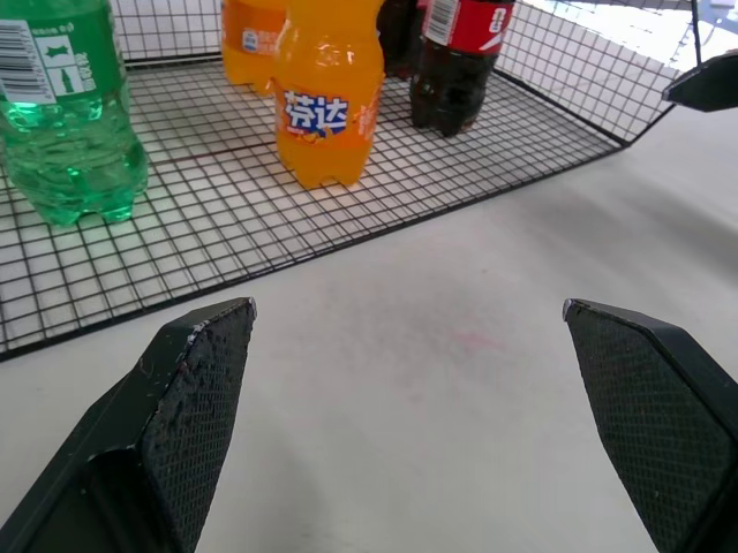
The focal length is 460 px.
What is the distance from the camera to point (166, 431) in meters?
0.062

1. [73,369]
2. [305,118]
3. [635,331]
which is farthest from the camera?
[305,118]

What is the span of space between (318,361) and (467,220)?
14.2 centimetres

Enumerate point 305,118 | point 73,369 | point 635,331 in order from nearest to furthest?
point 635,331, point 73,369, point 305,118

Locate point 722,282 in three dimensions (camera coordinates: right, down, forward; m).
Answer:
(0.218, 0.003, 0.276)

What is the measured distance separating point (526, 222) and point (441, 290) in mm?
95

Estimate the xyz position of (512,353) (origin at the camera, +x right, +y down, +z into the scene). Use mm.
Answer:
(66, 35, 210)

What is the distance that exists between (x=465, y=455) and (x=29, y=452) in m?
0.149

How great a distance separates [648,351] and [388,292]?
0.519ft

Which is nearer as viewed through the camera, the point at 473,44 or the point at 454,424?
the point at 454,424

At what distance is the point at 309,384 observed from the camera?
182mm

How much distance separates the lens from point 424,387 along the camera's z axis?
0.189 metres

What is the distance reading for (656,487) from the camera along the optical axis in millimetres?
71

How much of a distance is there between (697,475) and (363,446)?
120mm

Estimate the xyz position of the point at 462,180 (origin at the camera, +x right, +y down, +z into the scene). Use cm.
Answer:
(6.5, -6.8, 31.7)

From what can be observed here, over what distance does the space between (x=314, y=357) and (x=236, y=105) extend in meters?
0.239

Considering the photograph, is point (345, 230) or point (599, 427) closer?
point (599, 427)

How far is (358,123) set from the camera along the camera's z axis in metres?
0.259

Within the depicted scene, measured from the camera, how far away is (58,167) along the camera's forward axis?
205 mm

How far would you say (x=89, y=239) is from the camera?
0.223m

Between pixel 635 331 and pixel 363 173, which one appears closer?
pixel 635 331

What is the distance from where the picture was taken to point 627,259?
0.909ft

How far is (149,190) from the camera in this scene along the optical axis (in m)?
0.256
